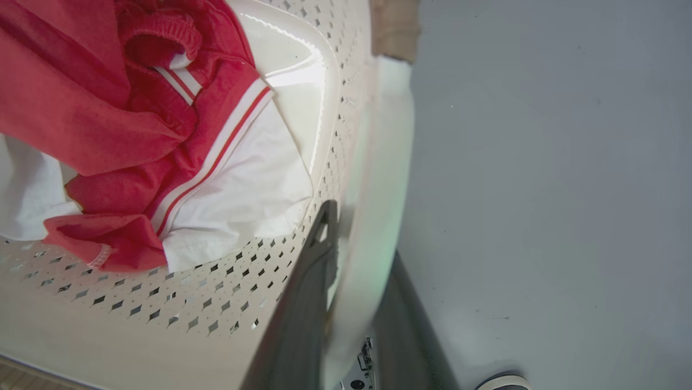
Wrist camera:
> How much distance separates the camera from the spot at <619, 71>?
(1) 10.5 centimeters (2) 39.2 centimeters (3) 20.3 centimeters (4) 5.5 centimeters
(2)
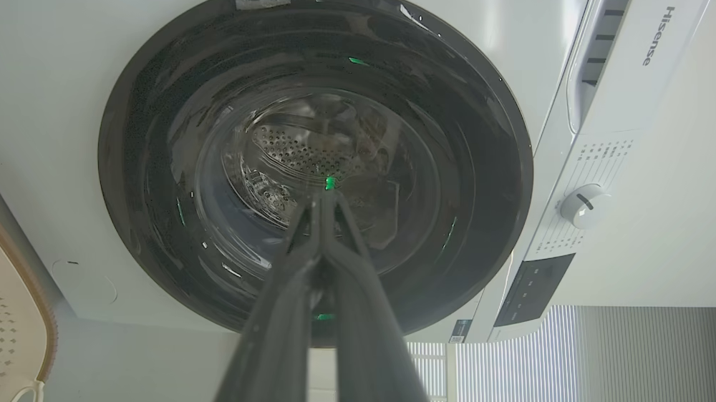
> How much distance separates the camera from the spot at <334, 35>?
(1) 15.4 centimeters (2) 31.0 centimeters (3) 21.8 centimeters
(2)
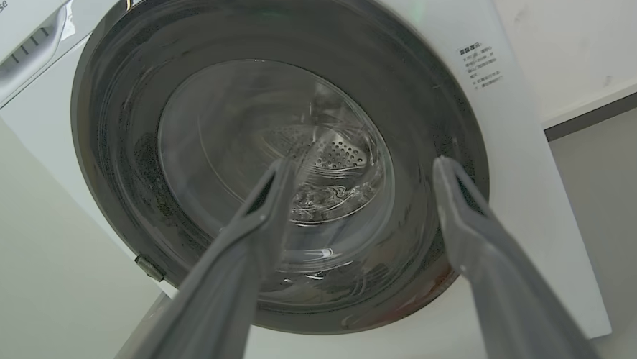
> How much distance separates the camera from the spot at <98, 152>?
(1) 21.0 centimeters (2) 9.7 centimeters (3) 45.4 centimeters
(3)
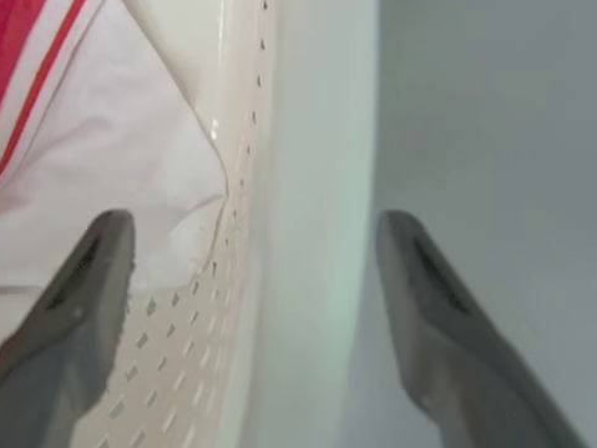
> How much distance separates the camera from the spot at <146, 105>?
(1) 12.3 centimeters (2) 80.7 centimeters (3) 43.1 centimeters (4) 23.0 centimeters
(4)
